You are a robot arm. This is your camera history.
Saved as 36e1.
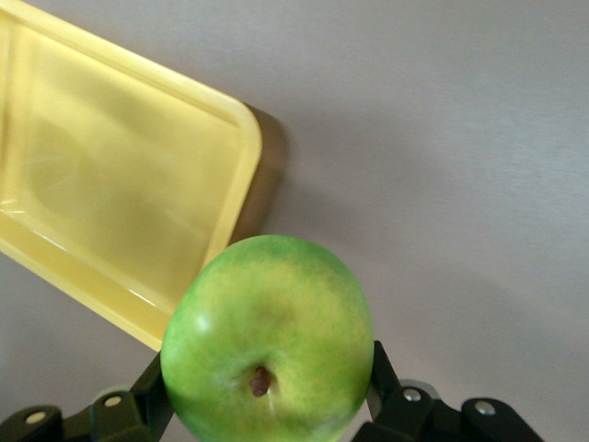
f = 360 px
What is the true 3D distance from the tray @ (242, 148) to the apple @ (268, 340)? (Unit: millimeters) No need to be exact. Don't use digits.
Two hundred eighteen millimetres

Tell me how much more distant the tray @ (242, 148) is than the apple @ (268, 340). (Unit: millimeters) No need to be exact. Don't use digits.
One hundred ninety millimetres

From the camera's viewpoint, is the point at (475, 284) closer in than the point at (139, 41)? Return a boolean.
True

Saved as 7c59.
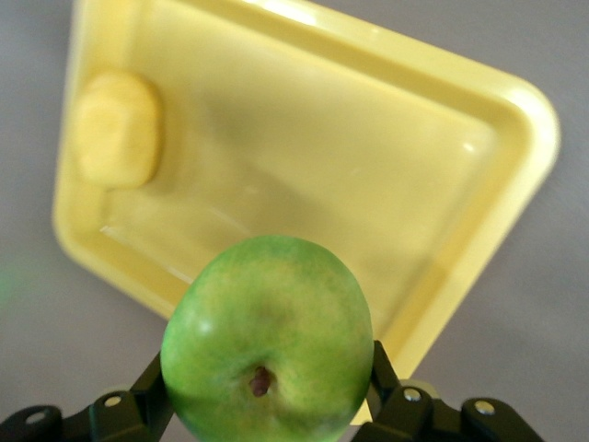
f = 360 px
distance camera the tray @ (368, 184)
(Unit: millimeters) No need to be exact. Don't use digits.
Two hundred forty-seven millimetres

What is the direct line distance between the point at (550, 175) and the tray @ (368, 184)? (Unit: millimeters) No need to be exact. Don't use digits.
One hundred nine millimetres

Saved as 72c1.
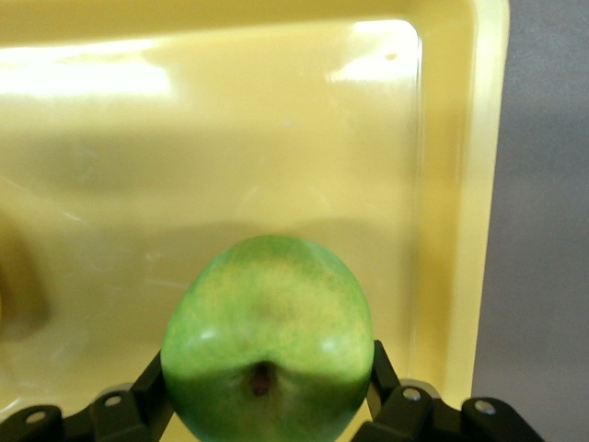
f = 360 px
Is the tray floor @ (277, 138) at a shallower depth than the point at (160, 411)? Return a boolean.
False

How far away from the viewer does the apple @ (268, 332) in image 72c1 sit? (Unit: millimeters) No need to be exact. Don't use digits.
One hundred eleven millimetres

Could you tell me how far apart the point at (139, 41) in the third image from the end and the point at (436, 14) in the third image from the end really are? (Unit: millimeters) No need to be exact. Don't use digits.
Two hundred fifty-two millimetres

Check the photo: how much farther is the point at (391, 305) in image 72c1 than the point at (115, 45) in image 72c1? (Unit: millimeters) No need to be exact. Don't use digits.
Thirty-three millimetres

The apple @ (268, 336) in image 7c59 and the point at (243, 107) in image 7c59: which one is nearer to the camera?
The apple @ (268, 336) in image 7c59

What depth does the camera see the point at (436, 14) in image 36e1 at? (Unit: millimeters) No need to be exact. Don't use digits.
Two hundred forty-three millimetres

